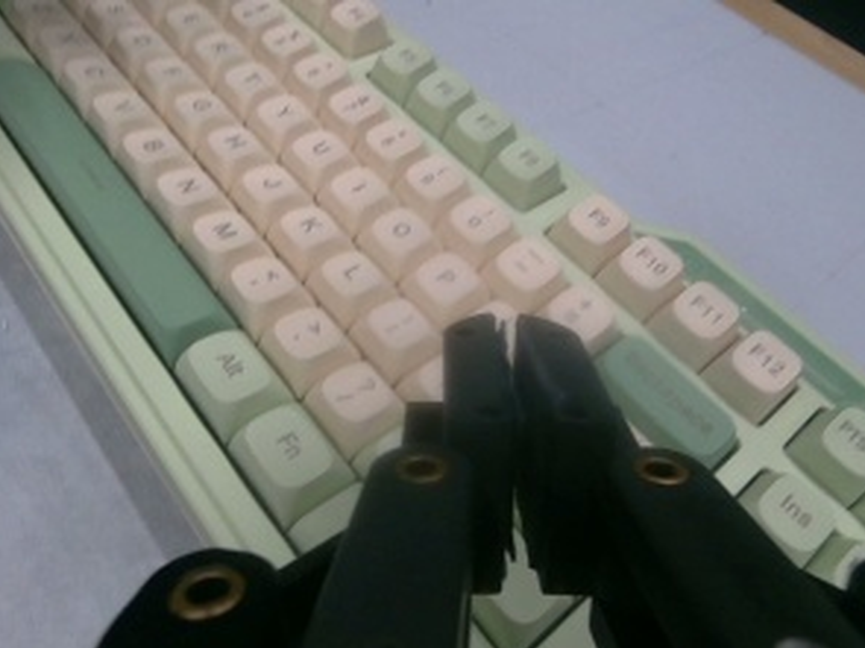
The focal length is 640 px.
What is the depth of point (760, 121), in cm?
29.8
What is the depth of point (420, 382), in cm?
14.4
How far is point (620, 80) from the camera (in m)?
0.297
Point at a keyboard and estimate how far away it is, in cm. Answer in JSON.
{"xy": [274, 197], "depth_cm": 16.8}
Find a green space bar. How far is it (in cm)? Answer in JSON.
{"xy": [177, 309], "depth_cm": 14.5}
